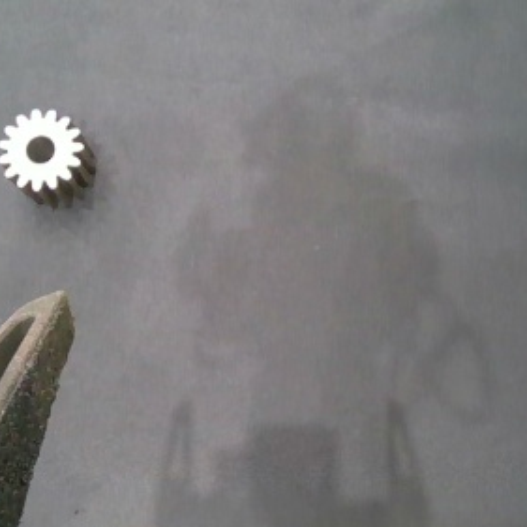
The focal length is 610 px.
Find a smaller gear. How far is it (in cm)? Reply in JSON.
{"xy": [47, 158], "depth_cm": 30.9}
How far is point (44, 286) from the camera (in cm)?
31.5
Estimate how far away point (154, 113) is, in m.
0.326
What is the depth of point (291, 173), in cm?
32.1
